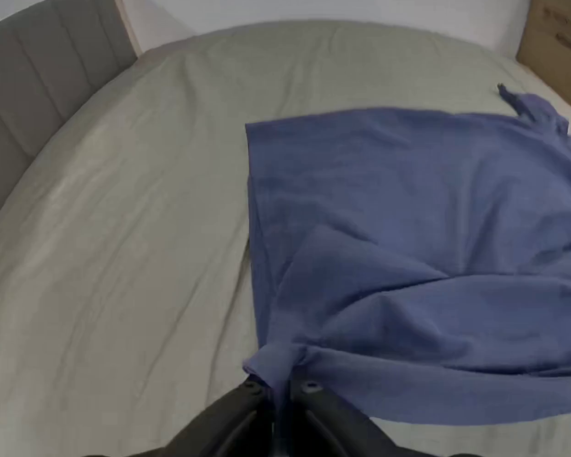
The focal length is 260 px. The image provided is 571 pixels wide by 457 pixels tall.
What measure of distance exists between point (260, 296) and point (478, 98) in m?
0.454

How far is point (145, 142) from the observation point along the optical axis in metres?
0.298

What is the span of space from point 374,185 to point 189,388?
205 millimetres

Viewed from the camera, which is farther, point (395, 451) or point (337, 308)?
point (337, 308)

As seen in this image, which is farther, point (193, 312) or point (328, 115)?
point (328, 115)

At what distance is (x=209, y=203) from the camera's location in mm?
217

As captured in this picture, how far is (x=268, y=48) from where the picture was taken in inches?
18.96

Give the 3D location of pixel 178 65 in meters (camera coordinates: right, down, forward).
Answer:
(-0.236, -0.379, 0.497)

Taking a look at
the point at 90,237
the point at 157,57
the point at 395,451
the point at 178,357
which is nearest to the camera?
the point at 395,451

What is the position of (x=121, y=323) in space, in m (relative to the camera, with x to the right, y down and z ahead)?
(-0.121, 0.067, 0.159)

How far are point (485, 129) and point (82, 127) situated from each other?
0.664m

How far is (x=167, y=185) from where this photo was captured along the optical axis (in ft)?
0.783

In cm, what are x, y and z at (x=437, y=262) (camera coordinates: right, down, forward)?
(10.9, 2.1, 16.5)

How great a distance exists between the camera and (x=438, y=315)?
0.455ft

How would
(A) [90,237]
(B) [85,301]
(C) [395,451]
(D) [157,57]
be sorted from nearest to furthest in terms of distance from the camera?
(C) [395,451]
(B) [85,301]
(A) [90,237]
(D) [157,57]

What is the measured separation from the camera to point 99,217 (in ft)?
0.747

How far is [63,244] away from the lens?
21.4 cm

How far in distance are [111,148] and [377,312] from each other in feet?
1.249

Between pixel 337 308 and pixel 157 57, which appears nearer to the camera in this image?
pixel 337 308

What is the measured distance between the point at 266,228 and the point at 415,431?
0.170m

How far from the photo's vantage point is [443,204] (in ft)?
0.641

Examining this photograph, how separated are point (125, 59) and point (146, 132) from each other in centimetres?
68.3

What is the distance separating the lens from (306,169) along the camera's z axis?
0.229 m
